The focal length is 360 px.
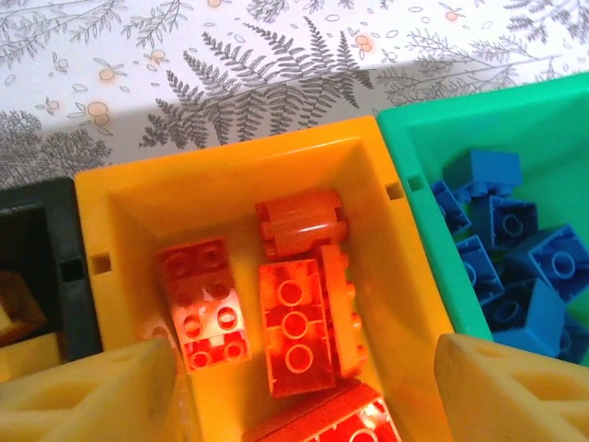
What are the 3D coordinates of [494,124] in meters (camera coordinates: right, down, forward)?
(0.098, -0.048, 0.176)

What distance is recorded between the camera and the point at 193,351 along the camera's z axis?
6.57 inches

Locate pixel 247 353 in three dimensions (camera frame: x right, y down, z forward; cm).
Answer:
(-2.4, 6.3, 17.2)

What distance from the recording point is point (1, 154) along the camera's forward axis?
202 millimetres

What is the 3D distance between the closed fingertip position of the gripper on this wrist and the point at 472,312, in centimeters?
7.6

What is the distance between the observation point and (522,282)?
0.576ft

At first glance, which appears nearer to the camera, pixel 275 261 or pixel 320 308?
pixel 320 308

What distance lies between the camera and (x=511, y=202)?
0.687ft

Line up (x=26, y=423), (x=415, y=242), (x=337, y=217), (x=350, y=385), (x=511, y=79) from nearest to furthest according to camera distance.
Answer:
1. (x=26, y=423)
2. (x=415, y=242)
3. (x=350, y=385)
4. (x=337, y=217)
5. (x=511, y=79)

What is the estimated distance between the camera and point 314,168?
0.16 m

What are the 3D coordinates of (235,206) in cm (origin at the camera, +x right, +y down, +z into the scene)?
(-3.1, -0.7, 18.1)

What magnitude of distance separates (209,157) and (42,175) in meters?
0.13

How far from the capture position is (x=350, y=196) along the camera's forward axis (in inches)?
6.99

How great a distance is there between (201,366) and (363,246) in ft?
0.32

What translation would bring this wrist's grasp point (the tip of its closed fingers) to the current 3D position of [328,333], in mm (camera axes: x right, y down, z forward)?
(13, 19, 78)

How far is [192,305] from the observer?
0.17 metres

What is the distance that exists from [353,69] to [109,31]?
16.3 centimetres

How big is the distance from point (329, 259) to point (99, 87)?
6.96 inches

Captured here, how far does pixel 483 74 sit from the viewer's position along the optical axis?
0.26 meters

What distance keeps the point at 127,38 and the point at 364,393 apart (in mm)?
251

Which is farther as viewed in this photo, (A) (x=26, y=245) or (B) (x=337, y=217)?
(B) (x=337, y=217)

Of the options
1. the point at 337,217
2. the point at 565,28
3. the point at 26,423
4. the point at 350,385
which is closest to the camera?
the point at 26,423

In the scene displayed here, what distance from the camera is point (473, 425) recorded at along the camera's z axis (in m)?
0.07

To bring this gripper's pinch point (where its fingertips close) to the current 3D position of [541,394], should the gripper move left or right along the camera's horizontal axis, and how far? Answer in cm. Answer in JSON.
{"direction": "right", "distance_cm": 4.8}

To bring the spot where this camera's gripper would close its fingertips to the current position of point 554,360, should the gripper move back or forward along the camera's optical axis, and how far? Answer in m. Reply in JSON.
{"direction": "back", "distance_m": 0.020}

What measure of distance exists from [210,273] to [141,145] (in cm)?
9.9

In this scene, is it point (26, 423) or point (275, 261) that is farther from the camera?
point (275, 261)
